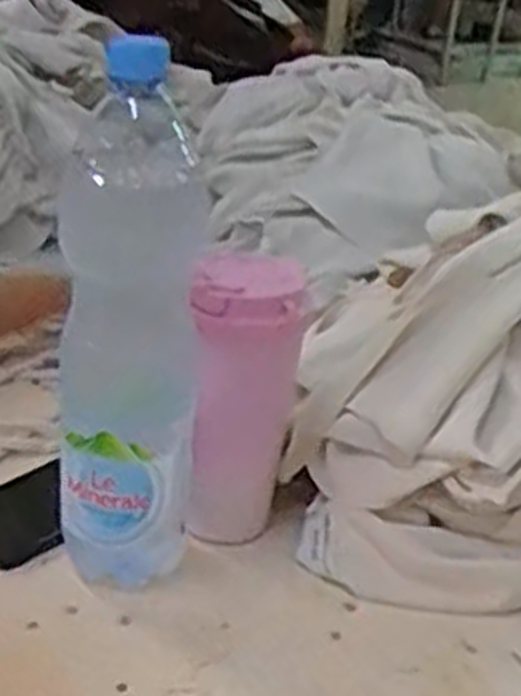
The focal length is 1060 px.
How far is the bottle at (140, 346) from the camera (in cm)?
65.4
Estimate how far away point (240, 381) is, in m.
0.669
